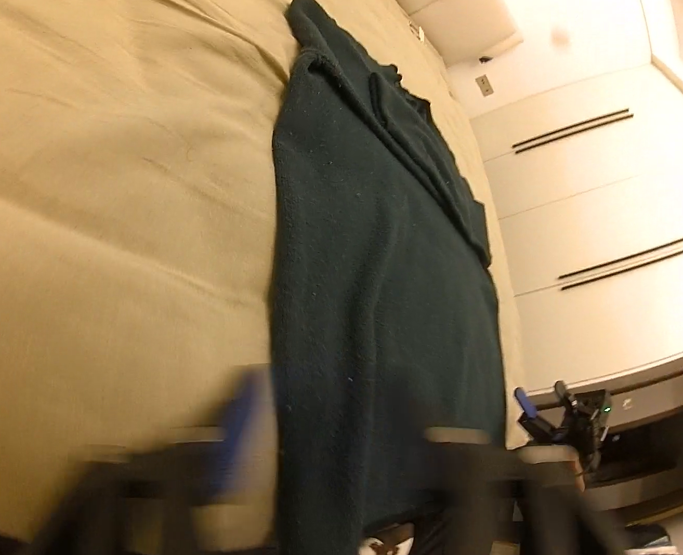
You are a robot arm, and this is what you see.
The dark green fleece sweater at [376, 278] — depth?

180 millimeters

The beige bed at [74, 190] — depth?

68 millimeters

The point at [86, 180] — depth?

72 millimeters

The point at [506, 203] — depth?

1795 millimeters

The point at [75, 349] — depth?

60 millimeters

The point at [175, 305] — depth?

91 millimeters

